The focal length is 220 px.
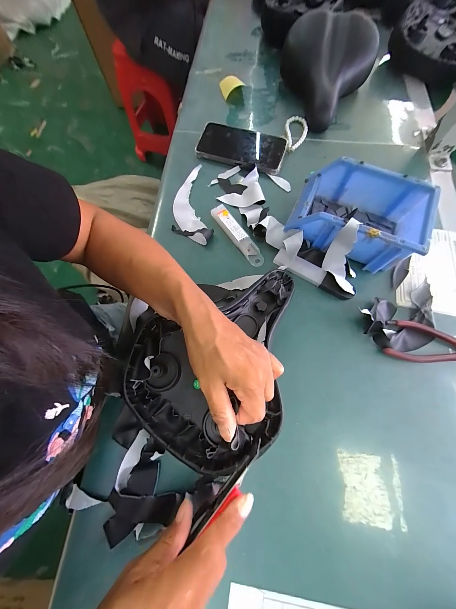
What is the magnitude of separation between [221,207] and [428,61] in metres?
0.64

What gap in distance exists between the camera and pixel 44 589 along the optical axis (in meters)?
0.74

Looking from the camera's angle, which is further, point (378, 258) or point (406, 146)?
point (406, 146)

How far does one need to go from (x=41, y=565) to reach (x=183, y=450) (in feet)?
3.96

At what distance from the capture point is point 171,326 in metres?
0.26

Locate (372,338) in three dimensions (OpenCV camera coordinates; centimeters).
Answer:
(20.9, 4.7, 32.1)

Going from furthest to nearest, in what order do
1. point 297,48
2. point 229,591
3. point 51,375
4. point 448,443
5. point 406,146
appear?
point 297,48 → point 406,146 → point 448,443 → point 229,591 → point 51,375

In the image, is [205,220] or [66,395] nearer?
[66,395]

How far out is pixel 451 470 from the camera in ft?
0.89

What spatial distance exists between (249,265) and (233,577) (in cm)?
37.1

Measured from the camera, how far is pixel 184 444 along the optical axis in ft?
0.81

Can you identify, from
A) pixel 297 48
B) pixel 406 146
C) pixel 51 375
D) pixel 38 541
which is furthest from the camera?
pixel 38 541

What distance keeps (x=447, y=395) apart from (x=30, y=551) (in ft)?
4.73

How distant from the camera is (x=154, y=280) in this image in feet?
0.77

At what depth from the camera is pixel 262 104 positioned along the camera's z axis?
503 millimetres

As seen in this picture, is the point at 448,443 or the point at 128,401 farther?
the point at 448,443

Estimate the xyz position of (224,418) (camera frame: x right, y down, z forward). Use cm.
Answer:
(-0.2, 9.9, 19.9)

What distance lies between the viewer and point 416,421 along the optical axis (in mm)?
289

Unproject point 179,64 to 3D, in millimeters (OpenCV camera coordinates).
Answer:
(-202, -1005, 910)

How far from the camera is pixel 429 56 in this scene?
1.616 ft

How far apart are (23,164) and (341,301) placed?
40.0cm

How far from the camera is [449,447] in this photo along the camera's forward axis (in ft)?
0.91

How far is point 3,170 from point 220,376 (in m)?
0.26
